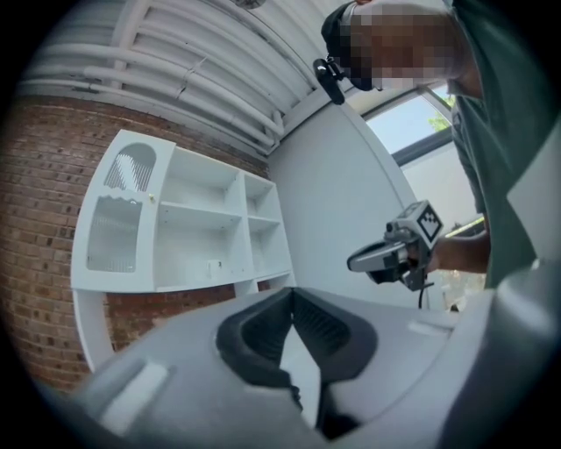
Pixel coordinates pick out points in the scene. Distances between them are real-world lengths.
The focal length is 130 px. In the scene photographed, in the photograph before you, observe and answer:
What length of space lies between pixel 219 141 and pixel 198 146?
0.264 metres

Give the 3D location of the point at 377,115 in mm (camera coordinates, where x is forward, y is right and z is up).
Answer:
(995, 980, 1142)

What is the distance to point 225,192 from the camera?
0.847 m

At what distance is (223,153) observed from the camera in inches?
47.06

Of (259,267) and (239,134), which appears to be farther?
(239,134)

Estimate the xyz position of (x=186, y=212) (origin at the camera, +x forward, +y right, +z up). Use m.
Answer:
(0.511, -0.433, 0.048)

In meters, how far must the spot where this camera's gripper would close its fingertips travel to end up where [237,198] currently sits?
0.719

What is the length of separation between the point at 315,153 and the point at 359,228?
76.0 cm

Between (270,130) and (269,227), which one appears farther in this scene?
(270,130)

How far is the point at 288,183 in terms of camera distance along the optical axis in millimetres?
1277

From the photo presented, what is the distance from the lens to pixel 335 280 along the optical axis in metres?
0.879

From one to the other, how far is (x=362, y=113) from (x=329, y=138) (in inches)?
25.34

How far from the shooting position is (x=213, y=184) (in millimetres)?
784

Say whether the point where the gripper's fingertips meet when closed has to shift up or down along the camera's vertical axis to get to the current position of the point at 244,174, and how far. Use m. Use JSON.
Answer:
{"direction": "up", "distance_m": 0.364}

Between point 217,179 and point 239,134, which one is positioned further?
point 239,134

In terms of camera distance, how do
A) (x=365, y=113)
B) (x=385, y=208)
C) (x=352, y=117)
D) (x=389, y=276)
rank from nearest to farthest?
(x=389, y=276), (x=385, y=208), (x=352, y=117), (x=365, y=113)

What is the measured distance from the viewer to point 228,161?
1210 millimetres

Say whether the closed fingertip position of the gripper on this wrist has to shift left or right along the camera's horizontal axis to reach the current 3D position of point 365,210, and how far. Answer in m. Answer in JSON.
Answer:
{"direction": "right", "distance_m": 0.537}

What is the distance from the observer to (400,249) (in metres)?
0.168

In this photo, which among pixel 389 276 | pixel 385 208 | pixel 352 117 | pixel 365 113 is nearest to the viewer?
pixel 389 276

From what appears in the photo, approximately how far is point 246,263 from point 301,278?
1.998 ft

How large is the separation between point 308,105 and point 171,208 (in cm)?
151.8

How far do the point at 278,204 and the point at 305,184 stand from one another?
39.2cm

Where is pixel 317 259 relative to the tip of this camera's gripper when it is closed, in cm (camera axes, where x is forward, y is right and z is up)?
(87.9, 25.0, -22.1)

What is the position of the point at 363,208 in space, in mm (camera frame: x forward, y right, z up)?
(818, 533, 103)

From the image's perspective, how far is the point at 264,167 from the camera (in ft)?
5.072

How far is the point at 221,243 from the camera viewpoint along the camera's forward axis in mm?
782
